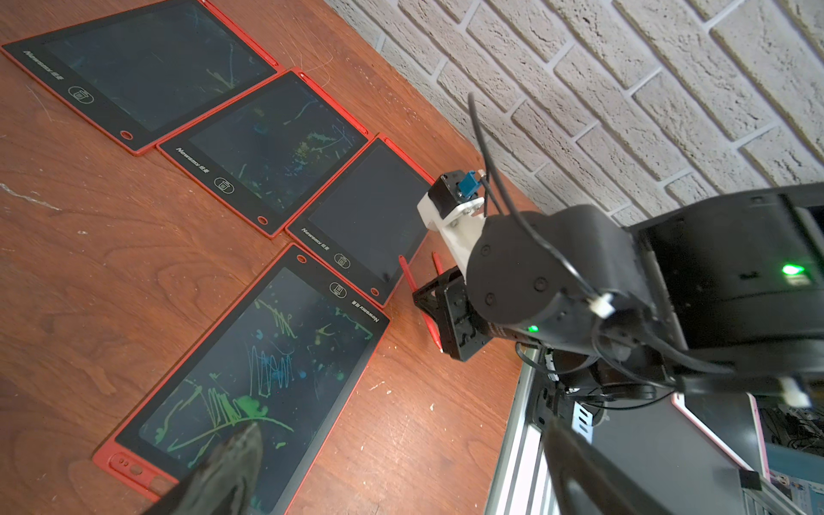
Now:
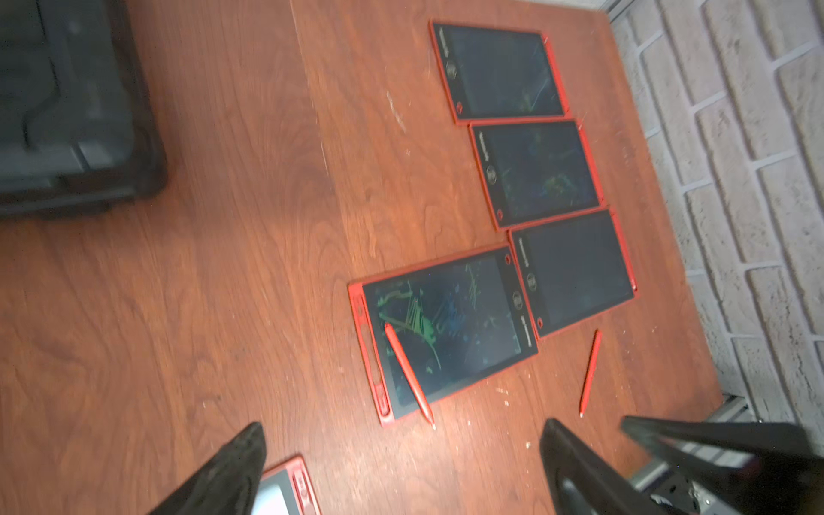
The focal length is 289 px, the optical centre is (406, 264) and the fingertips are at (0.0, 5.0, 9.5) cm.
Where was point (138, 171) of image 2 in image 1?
out of view
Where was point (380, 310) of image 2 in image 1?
[165, 445]
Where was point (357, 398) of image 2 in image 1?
out of view
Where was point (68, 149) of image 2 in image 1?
out of view
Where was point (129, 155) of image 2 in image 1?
out of view
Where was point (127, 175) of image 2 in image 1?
out of view
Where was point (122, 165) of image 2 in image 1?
out of view
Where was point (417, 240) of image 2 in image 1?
[169, 323]
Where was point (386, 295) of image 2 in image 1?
[164, 421]
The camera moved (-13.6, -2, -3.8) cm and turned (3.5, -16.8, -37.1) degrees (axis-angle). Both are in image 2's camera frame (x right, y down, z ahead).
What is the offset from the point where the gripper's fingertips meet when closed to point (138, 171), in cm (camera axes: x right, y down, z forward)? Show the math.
Match in image 1: out of view, so can't triangulate
Depth ≈ 21.6 cm
Right of the camera ≈ -20.1 cm
Down from the camera ≈ -6.5 cm
Offset = (right, down, depth) - fingertips = (-20.1, -6.5, 21.6) - (0.0, 5.0, 9.5) = (-20.1, -11.5, 12.1) cm
Would closing now pinch that exact spot? no
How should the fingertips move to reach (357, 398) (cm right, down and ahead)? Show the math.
Match in image 1: out of view, so can't triangulate
Depth ≈ 29.7 cm
Right of the camera ≈ -5.0 cm
Down from the camera ≈ 12.9 cm
Offset = (right, down, depth) - fingertips = (-5.0, 12.9, 29.7) - (0.0, 5.0, 9.5) = (-5.0, 7.9, 20.2) cm
Would closing now pinch that exact spot? no
